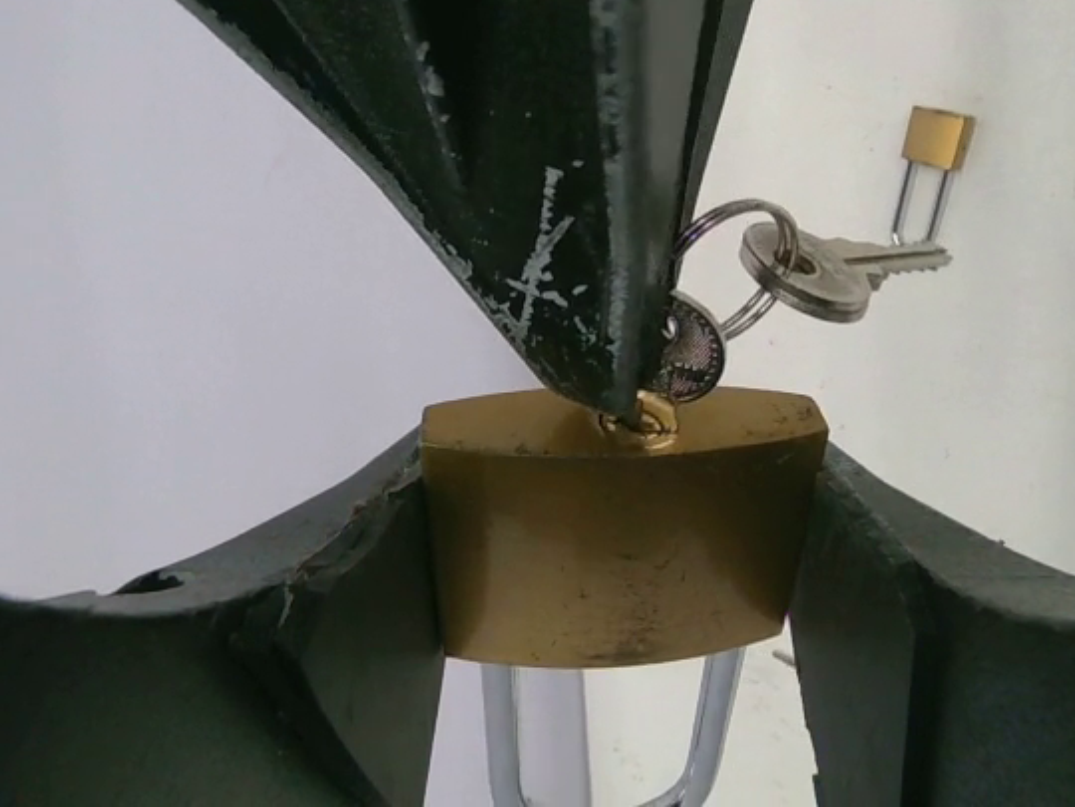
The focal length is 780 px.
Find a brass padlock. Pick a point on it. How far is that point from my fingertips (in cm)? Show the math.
Where the fingertips would meet: pixel (622, 431), depth: about 14.9 cm
Brass padlock: pixel (596, 542), depth: about 10.5 cm
Forward = object depth - fingertip depth = 10.5 - 14.9 = -4.4 cm
Right of the fingertips: about -0.4 cm
Down from the fingertips: about 1.0 cm
Total distance = sqrt(forward^2 + right^2 + down^2) = sqrt((-4.4)^2 + (-0.4)^2 + 1.0^2) = 4.5 cm
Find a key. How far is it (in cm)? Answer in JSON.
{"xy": [835, 277], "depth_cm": 11.3}
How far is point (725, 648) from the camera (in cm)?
11.4
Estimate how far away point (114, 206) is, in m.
0.52
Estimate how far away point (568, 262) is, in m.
0.09
